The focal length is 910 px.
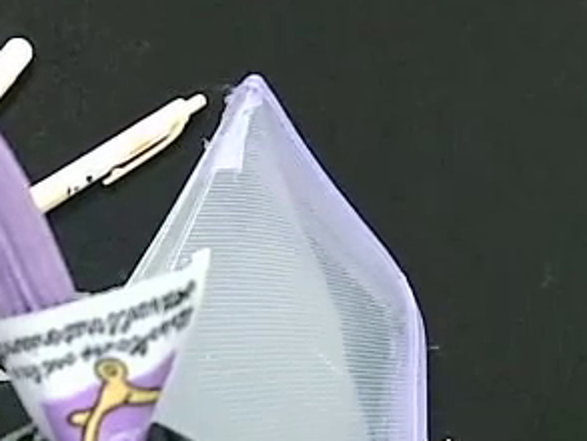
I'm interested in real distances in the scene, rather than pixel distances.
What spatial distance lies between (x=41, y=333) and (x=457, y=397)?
0.305 m

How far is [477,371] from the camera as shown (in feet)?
1.295

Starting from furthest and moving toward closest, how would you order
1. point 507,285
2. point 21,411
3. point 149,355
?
1. point 507,285
2. point 21,411
3. point 149,355

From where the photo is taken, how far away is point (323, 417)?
1.166ft

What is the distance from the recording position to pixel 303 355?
14.17 inches

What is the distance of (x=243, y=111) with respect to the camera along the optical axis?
1.282ft

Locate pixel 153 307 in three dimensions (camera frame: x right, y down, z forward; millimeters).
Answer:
(-17, 11, 111)

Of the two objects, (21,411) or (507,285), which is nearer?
(21,411)

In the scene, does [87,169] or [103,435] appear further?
[87,169]

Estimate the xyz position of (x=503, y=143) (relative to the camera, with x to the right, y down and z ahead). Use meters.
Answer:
(0.095, -0.034, 0.441)

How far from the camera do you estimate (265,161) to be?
0.382 m

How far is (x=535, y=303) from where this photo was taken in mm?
417

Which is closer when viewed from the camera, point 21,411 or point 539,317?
point 21,411

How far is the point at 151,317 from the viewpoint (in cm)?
11.1

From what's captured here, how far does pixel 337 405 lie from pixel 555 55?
0.214 meters

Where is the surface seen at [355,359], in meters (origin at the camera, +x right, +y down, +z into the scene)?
(0.025, 0.057, 0.374)

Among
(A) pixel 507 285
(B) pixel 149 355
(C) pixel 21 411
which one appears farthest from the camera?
(A) pixel 507 285

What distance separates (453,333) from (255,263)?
0.094 meters

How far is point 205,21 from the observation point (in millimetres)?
407

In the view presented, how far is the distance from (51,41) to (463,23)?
7.78 inches

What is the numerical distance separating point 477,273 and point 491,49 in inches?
4.48

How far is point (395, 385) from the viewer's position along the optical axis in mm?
378

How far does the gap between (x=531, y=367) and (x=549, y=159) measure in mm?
101
